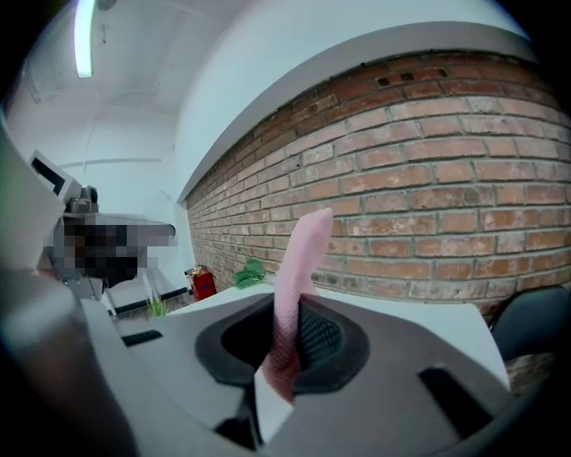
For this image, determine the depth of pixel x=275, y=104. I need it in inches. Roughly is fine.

The depth is 15 in.

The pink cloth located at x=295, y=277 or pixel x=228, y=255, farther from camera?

I think pixel x=228, y=255.

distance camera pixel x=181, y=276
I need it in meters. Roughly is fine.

Maybe 1.68 m.

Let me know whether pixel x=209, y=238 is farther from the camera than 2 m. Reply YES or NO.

NO.

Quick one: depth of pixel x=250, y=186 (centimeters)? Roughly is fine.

Around 63 cm.

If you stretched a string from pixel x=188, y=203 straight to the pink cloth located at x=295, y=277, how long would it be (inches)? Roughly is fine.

Approximately 81 in.

